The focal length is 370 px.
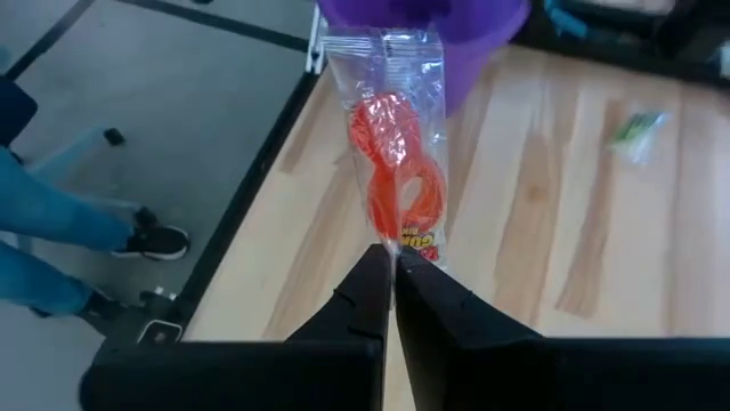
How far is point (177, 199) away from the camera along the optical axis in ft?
4.193

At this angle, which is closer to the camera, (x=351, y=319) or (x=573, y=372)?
(x=573, y=372)

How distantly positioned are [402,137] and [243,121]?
141.4 centimetres

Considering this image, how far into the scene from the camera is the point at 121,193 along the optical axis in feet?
4.247

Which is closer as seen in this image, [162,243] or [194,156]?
[162,243]

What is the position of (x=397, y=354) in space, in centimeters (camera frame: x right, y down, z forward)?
(2.8, 12.0, 29.7)

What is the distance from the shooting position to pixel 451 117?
0.387 m

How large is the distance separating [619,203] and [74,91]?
190.1 cm

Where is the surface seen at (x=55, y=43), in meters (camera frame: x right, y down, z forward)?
(-1.373, -0.715, 1.645)

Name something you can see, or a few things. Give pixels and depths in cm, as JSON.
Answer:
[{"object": "purple cup", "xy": [457, 27], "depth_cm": 37.2}, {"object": "small green candy", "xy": [637, 126], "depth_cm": 36.4}]

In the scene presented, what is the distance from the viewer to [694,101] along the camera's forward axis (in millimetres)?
380

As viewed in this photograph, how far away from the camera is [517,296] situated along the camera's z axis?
12.22 inches

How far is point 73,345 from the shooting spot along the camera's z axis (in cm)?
112.2

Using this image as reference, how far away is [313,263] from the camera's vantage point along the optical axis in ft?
1.087

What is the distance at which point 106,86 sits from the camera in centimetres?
151.8

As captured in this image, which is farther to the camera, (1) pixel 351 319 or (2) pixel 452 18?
(2) pixel 452 18

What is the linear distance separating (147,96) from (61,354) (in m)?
0.963

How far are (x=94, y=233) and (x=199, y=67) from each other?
830mm
